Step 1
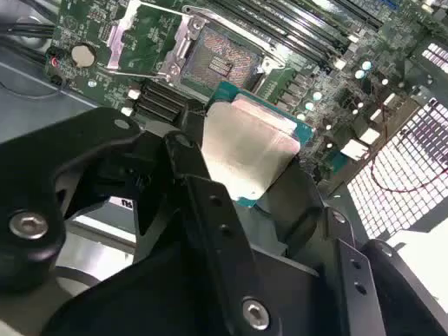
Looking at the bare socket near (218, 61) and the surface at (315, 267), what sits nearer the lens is the surface at (315, 267).
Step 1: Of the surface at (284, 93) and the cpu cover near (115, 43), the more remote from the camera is the surface at (284, 93).
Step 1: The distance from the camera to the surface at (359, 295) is 8.1 cm.
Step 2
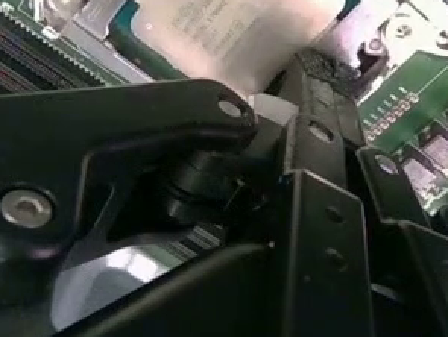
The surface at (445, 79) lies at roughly 15.5 cm from the camera.
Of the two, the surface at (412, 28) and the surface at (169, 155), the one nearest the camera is the surface at (169, 155).
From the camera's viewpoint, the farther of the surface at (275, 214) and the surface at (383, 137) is the surface at (383, 137).
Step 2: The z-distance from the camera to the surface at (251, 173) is 11.0 cm.
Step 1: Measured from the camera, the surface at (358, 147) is 32.9 cm away.
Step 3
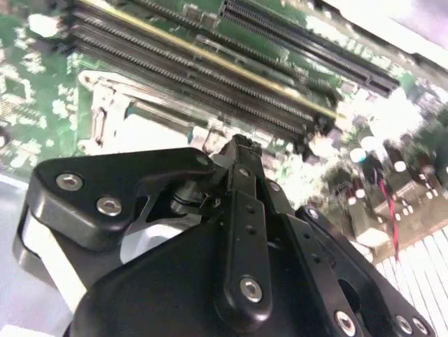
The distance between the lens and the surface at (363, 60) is 12.9 cm.
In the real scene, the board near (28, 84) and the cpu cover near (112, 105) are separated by 5.7 cm, point to point.
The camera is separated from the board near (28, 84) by 16.8 cm.
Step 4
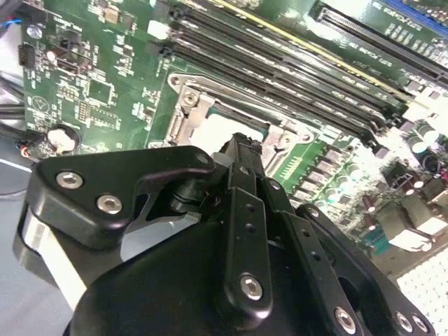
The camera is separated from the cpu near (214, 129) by 18.5 cm.
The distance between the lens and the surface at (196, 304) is 6.1 cm.
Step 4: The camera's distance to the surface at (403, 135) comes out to 18.1 cm.
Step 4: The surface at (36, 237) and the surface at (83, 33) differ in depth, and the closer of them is the surface at (36, 237).
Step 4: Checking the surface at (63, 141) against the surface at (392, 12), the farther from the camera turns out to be the surface at (63, 141).
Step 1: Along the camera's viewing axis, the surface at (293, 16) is 28.7 cm out.
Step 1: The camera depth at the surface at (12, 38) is 31.7 cm.
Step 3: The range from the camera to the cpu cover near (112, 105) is 16.3 cm.
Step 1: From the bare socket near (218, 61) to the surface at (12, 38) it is 19.6 cm.
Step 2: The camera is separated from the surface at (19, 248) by 6.8 cm.
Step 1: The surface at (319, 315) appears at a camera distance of 8.0 cm.
